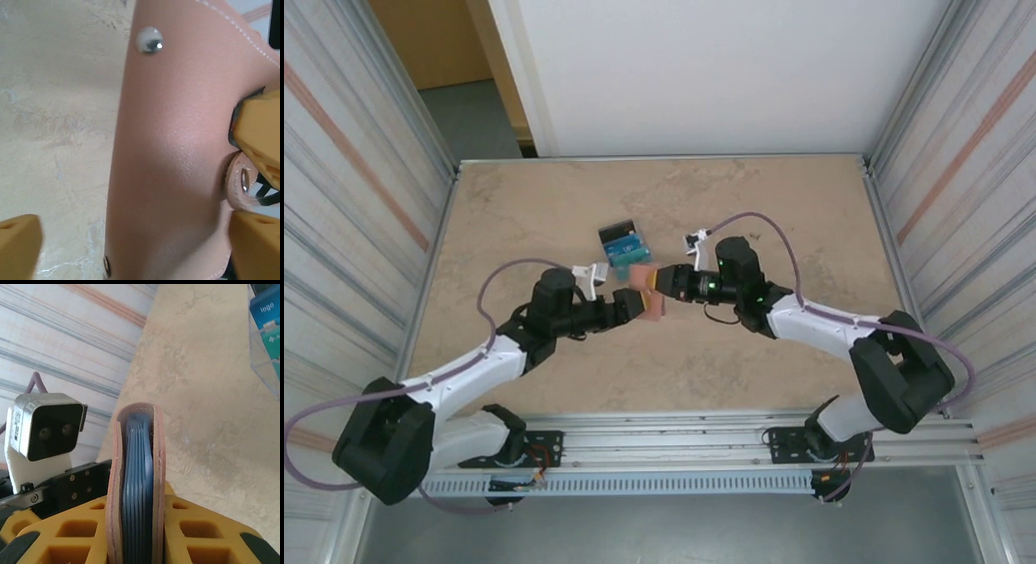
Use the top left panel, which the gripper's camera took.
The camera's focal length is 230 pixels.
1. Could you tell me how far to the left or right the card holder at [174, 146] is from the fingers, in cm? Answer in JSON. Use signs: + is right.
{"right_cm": 1.3}
